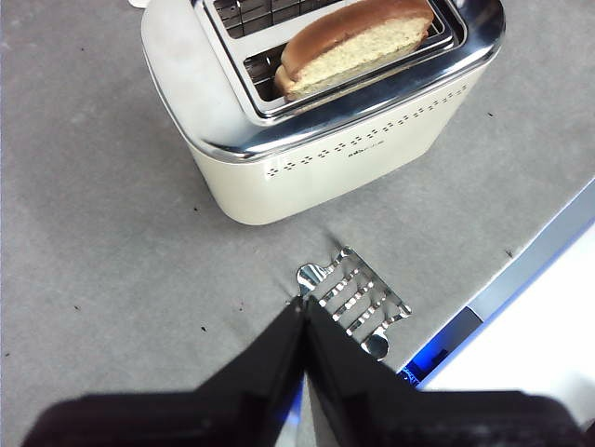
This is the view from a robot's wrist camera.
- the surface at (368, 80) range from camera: 28.6 cm
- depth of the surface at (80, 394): 38.8 cm
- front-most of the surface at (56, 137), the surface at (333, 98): the surface at (333, 98)
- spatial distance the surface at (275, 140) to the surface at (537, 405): 23.7 cm
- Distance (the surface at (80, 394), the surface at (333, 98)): 34.5 cm
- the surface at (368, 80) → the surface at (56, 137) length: 35.7 cm
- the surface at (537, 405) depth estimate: 5.4 cm
